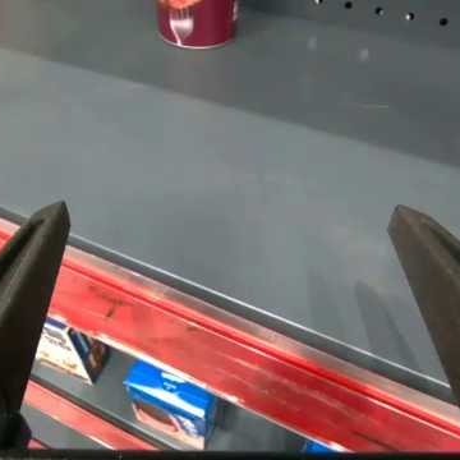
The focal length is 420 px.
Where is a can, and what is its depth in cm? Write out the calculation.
Position in the image: (197, 21)
Edge pixels: (157, 24), (235, 24)
Span in pixels = 235 - 157 = 78 px
Actual span: about 6.0 cm
Depth = focal length * actual span / span in pixels = 420 * 6.0 / 78 = 32.3 cm
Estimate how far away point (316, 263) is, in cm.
18.9
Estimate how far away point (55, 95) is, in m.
0.274
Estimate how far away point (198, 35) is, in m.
0.314
